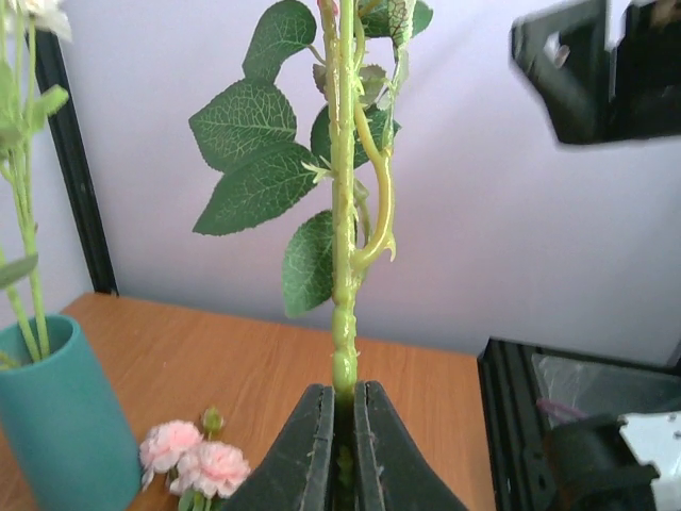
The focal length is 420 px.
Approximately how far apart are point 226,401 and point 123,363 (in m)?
0.178

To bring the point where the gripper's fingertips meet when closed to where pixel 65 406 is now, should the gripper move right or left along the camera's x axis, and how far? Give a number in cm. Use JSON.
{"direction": "left", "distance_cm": 22.6}

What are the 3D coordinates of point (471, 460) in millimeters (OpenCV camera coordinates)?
(164, 248, 503)

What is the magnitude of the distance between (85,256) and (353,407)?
817 mm

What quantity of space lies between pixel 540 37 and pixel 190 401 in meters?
0.560

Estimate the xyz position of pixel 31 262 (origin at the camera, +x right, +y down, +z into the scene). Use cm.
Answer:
(-21.4, 0.4, 28.8)

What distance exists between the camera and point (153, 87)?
2.021 feet

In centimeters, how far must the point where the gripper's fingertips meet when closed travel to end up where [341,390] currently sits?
0.9

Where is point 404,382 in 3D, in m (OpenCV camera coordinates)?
(0.099, 0.184, 0.609)

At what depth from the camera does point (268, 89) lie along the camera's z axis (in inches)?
5.26

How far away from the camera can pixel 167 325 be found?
2.276 ft

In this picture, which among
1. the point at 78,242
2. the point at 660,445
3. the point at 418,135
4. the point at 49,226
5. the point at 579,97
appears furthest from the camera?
the point at 78,242

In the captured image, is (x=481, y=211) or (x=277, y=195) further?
(x=481, y=211)

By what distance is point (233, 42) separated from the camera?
0.563m

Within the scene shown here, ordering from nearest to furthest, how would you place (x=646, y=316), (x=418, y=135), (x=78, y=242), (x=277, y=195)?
(x=277, y=195), (x=418, y=135), (x=646, y=316), (x=78, y=242)

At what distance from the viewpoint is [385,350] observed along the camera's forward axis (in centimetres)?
66.8

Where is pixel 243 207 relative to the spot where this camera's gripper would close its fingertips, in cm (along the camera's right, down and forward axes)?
(-2.8, -4.9, 2.1)

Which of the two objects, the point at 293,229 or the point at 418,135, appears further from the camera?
the point at 293,229

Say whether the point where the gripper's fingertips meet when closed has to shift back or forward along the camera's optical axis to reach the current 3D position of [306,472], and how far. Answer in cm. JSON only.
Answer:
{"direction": "back", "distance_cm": 3.8}

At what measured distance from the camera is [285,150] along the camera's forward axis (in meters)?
0.122

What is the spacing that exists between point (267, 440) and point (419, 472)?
1.656 ft

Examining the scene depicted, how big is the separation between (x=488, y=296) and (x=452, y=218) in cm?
14.7

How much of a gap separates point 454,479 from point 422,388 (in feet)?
0.458

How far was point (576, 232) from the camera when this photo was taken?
58.8 centimetres

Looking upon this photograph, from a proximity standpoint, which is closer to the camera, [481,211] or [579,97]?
[579,97]

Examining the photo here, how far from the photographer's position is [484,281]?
0.653 metres

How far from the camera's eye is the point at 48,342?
365mm
